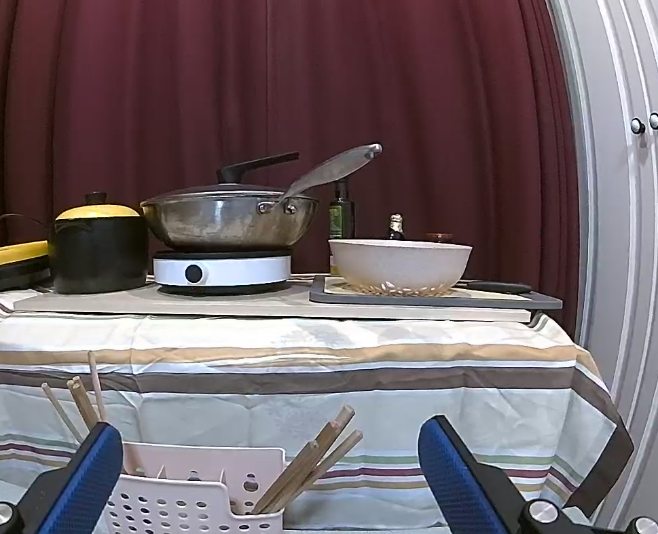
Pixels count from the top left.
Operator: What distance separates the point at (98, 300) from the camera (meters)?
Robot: Roughly 0.644 m.
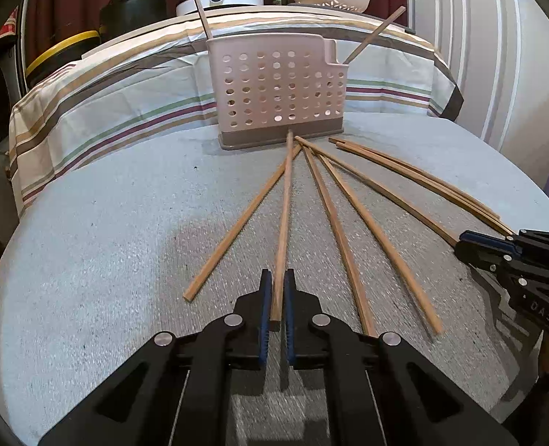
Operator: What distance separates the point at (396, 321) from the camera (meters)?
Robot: Roughly 0.110 m.
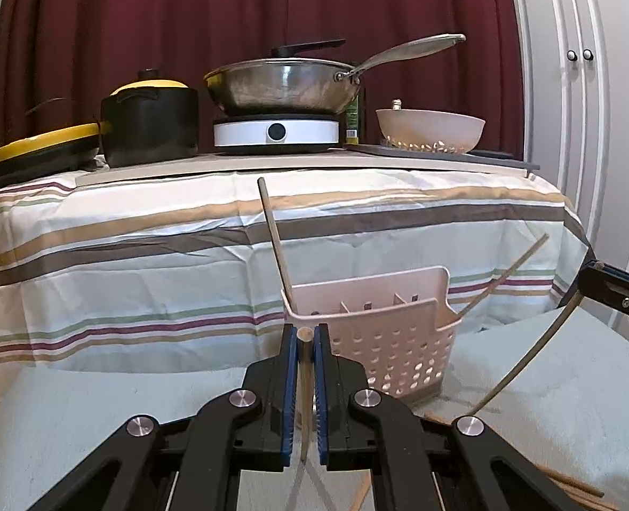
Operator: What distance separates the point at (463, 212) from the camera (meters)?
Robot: Roughly 0.497 m.
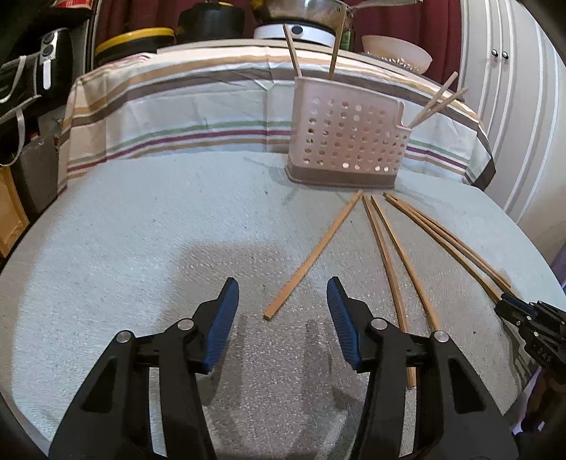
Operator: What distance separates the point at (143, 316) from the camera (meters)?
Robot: Roughly 0.125 m.
